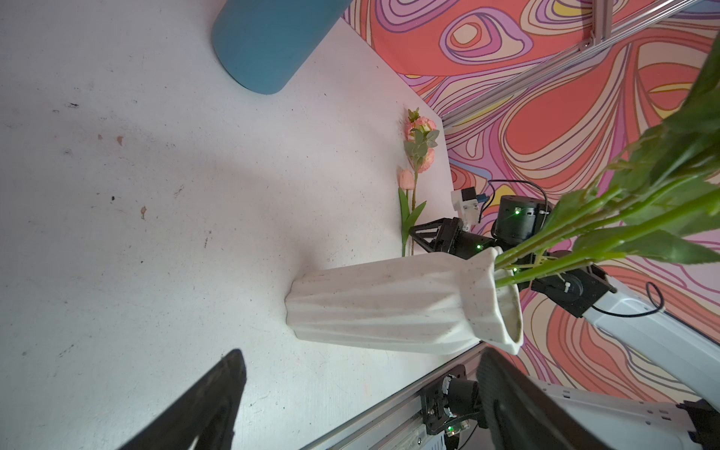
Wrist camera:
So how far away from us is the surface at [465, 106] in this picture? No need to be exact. 0.89 m.
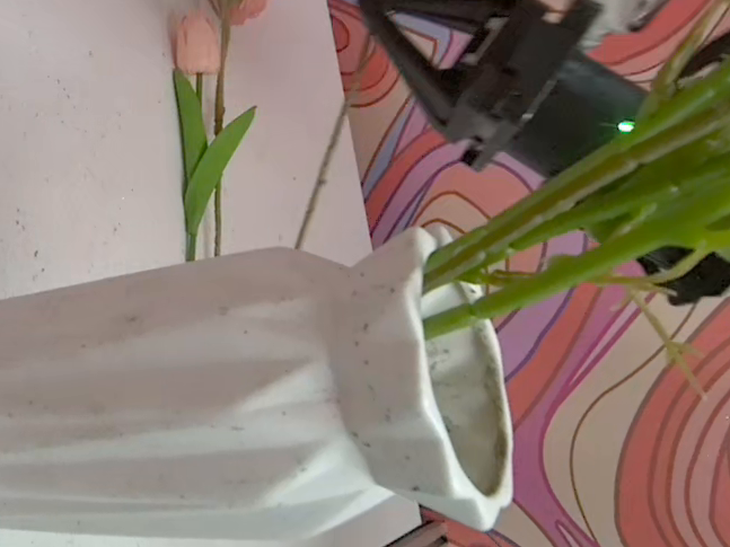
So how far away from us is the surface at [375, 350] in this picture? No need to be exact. 0.19 m.
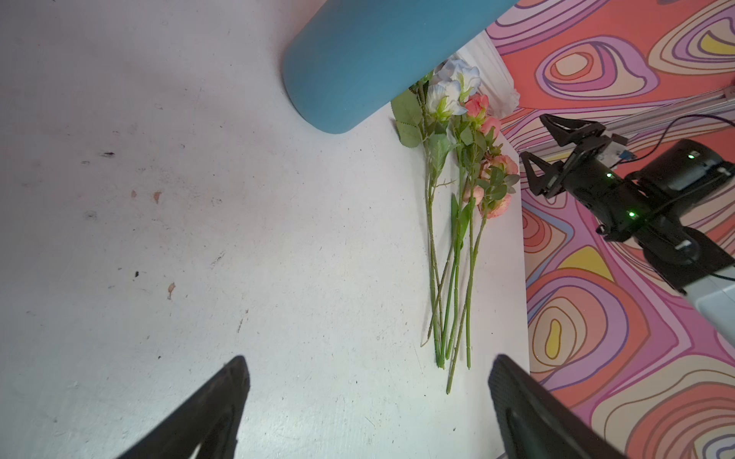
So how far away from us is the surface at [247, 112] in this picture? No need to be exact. 0.24 m.
